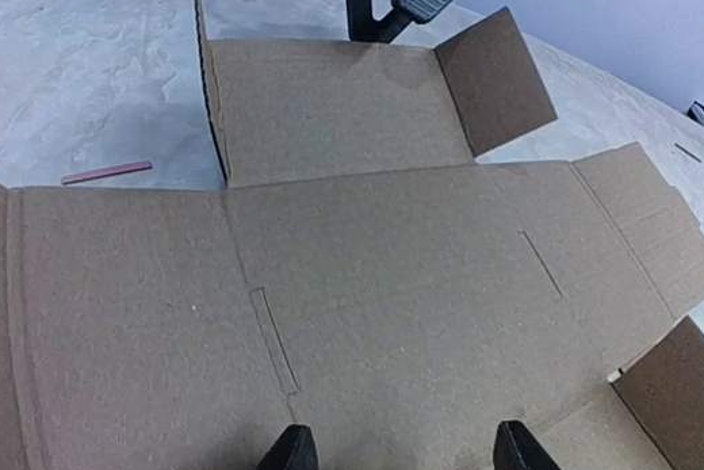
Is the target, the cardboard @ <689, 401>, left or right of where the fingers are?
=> Right
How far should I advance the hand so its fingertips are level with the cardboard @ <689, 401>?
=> ~1.0 in
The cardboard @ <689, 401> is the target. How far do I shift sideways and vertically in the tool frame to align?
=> Right by 3.8 in, down by 1.1 in
